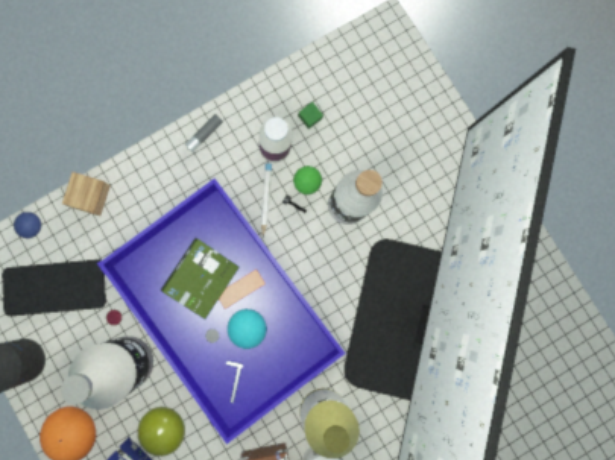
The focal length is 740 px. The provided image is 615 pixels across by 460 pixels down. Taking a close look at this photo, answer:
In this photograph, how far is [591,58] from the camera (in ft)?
6.718

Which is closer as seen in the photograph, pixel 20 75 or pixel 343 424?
pixel 343 424

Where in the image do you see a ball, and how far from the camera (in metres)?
[161,431], 1.005 metres

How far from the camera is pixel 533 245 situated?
0.672 m

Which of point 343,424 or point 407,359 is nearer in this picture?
point 343,424

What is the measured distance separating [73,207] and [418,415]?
1.789ft

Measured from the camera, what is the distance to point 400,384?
1.084 m

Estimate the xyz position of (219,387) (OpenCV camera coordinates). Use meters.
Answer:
(-0.127, 0.227, 1.076)

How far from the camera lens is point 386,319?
3.577ft

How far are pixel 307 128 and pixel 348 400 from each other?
0.402m

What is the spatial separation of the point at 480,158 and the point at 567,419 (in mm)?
436

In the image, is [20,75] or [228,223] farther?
[20,75]

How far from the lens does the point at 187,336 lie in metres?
1.079

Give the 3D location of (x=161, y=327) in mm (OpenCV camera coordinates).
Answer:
(-212, 142, 1078)

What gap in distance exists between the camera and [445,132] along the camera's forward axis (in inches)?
44.41

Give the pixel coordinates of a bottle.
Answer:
(108,372)

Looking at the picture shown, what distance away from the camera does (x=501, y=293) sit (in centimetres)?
71.4

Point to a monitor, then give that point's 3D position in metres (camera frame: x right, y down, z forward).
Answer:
(459, 322), at (0.167, 0.102, 0.838)

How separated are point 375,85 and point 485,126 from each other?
0.817ft

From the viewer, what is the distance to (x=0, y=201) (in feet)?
6.319
